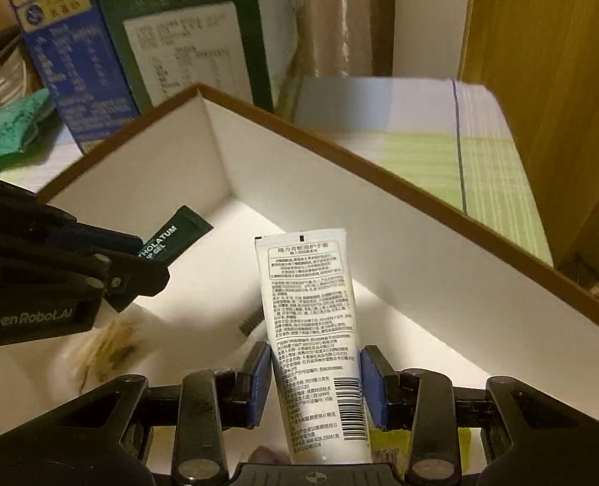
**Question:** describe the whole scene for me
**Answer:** A wrist camera looks down into an open box with white inner walls, and the gripper's two jaws are on either side of a printed tube. Another dark robot gripper comes in from the left, next to a dark green item. Behind the box there's a checked cloth with some printed cartons on it.

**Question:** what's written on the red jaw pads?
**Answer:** The jaw pads are blue, not red, and no writing shows on them.

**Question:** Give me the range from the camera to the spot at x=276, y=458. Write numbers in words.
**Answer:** twenty-one centimetres

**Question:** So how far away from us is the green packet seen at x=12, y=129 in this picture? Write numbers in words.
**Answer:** forty-one centimetres

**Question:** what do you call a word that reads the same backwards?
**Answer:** It's called a palindrome, like "level".

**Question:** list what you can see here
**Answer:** I can see a white tube, a dark green tube or packet, an open box, gripper jaws, part of another robot arm, printed cartons and a checked cloth.

